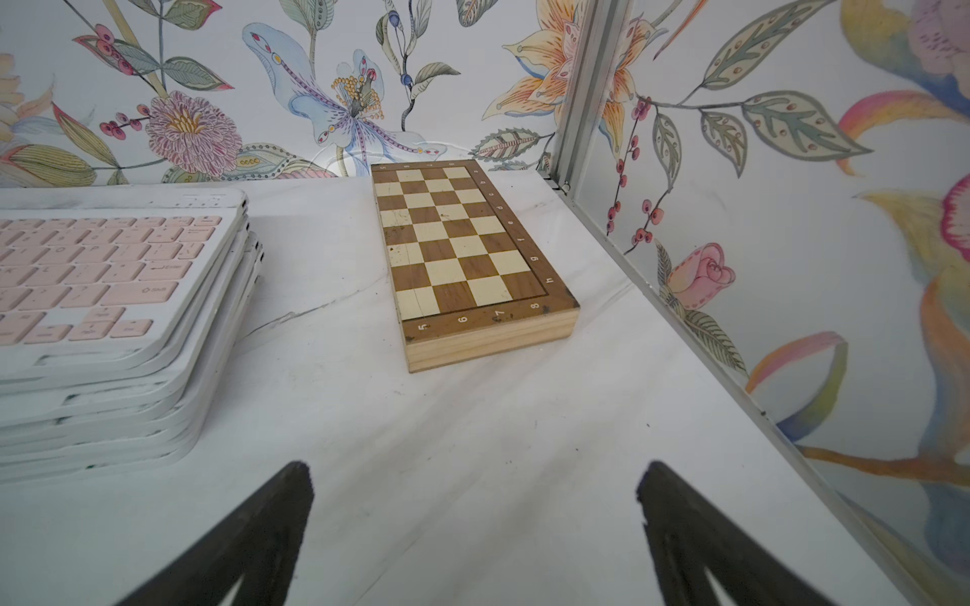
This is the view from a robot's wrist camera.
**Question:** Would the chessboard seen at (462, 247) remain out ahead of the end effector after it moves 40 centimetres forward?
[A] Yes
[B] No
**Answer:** [B]

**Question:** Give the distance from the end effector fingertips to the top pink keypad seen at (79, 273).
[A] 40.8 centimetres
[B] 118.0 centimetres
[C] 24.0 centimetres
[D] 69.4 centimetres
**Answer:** [C]

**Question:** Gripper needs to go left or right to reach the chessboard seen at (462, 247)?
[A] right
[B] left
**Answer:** [B]

